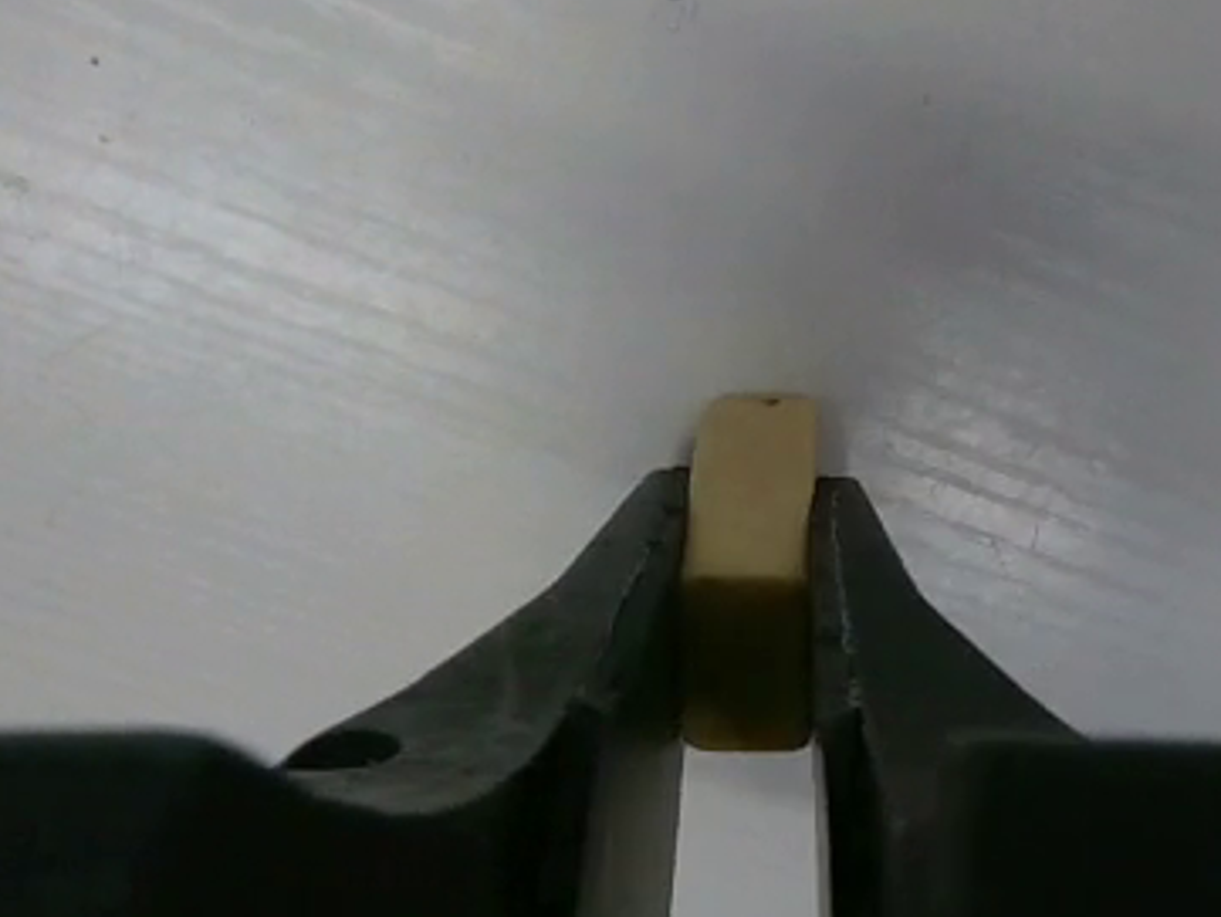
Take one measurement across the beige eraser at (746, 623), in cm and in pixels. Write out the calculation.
Physical size ≈ 3.7 cm
Edges: (743, 750), (752, 398)
Size in pixels = √((752 − 743)² + (750 − 398)²) = 352 px
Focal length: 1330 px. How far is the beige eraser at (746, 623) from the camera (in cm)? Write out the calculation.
Depth = focal length × physical size / size in pixels = 1330 × 3.7 / 352 = 14.0 cm
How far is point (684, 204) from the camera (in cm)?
13.7
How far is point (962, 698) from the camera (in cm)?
8.5
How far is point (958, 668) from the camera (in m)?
0.091
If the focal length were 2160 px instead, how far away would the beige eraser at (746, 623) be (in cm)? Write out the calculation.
Depth = focal length × physical size / size in pixels = 2160 × 3.7 / 352 = 22.7 cm
